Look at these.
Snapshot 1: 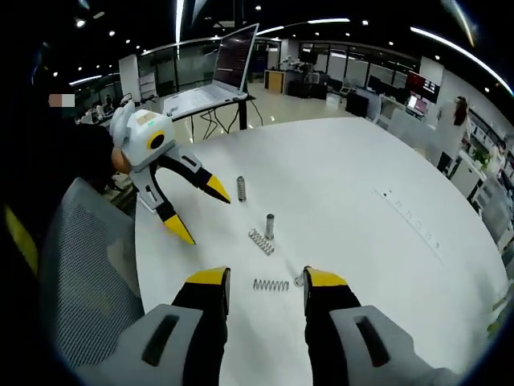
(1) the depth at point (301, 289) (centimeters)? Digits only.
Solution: 22.4
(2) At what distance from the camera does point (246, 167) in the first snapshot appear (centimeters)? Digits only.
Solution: 43.4
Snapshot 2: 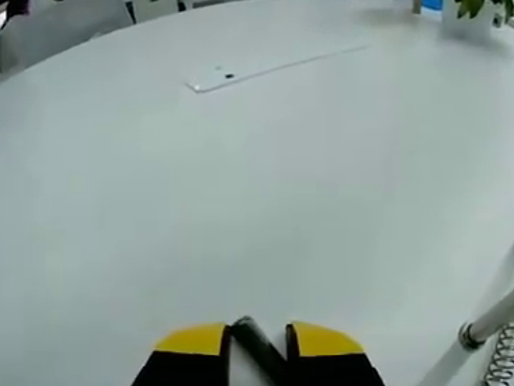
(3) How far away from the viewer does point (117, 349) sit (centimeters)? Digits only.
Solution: 12.0
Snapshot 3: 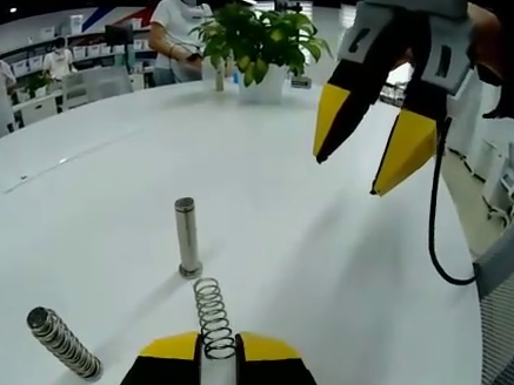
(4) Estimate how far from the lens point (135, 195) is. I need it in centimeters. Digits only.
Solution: 24.1
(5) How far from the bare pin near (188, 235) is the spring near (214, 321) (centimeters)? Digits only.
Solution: 5.3
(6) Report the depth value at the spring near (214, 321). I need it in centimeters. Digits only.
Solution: 12.8
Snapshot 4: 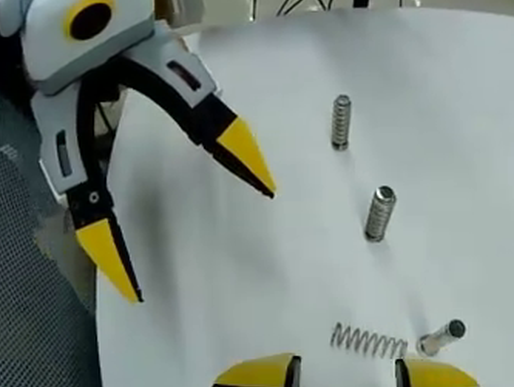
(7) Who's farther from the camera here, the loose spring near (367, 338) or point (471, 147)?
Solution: point (471, 147)
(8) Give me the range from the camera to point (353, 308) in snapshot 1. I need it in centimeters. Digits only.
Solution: 5.3
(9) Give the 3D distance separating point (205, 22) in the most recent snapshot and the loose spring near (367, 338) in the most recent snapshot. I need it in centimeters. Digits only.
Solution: 250.5
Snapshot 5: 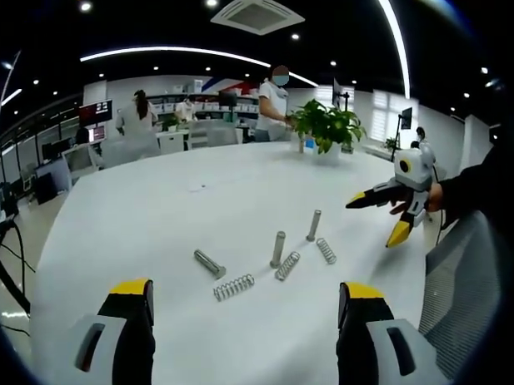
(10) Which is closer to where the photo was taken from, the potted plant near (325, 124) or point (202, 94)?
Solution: potted plant near (325, 124)
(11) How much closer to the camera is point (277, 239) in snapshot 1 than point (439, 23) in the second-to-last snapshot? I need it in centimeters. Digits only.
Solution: 16.7
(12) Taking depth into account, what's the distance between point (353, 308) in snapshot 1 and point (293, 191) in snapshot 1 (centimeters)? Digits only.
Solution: 32.6
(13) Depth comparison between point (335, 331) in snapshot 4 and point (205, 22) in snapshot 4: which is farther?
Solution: point (205, 22) in snapshot 4
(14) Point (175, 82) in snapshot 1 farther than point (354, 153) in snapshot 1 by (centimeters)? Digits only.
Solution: 376.3
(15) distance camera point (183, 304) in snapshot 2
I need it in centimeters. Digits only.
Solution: 13.9
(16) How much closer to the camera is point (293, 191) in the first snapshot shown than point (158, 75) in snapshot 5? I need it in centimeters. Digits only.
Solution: 342.3
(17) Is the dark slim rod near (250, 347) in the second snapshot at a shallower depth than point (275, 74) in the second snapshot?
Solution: Yes
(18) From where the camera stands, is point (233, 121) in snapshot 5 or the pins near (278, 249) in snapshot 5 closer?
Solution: pins near (278, 249) in snapshot 5
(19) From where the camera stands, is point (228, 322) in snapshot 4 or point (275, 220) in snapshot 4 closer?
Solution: point (228, 322) in snapshot 4
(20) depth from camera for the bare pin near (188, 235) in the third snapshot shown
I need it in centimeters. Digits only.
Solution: 14.0
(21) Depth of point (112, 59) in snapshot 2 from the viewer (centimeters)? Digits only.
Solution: 45.7
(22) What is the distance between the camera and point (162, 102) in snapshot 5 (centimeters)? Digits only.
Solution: 415.9
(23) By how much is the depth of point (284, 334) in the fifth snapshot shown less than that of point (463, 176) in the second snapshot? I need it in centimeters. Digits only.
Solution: 4.8
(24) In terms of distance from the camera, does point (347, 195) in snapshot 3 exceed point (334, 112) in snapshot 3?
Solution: Yes
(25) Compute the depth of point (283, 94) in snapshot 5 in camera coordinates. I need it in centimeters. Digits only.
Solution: 154.0
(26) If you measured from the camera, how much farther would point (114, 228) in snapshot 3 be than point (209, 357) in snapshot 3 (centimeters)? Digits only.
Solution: 8.2
